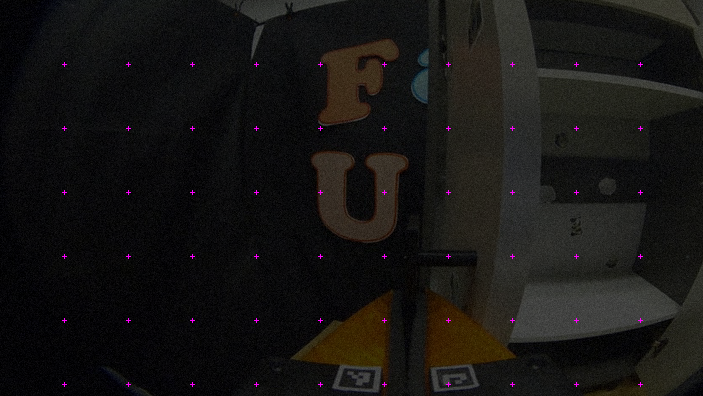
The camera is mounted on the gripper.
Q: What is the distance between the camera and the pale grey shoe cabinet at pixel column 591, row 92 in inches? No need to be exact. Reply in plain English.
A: The pale grey shoe cabinet at pixel column 591, row 92 sits about 10 inches away.
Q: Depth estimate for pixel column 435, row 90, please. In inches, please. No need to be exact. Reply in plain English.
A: I'd say 11 inches.
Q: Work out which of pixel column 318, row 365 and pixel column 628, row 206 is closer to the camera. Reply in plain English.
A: Pretty sure it's pixel column 318, row 365.
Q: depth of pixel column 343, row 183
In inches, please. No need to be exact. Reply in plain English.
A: Close to 33 inches.
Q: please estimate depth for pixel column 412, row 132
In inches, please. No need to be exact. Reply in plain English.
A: It's roughly 28 inches from the lens.
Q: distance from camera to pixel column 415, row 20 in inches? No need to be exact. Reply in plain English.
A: The depth is 26 inches.
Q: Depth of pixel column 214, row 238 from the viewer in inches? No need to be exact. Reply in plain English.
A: 30 inches or so.
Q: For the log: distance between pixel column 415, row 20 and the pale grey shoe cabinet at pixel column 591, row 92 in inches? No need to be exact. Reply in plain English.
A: Looks like 25 inches.
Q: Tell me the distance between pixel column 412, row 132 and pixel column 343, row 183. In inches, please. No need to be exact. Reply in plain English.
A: Around 11 inches.
